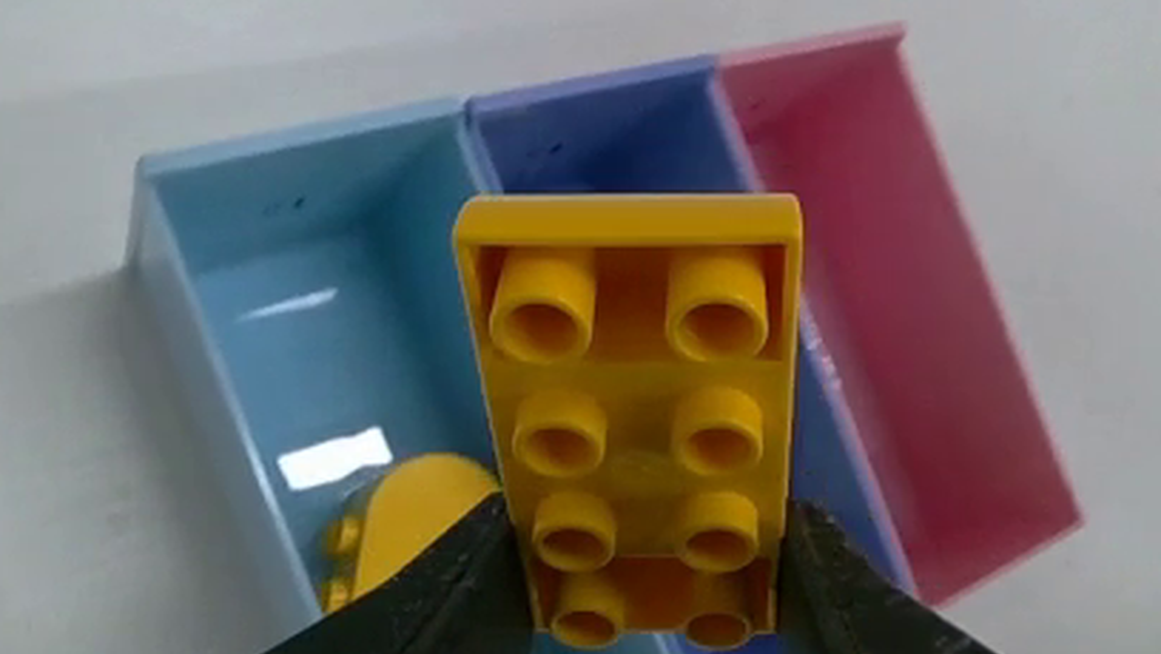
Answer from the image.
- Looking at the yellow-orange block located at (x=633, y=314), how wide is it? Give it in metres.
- 0.031 metres
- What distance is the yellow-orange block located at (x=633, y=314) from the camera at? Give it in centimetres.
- 11.0 centimetres
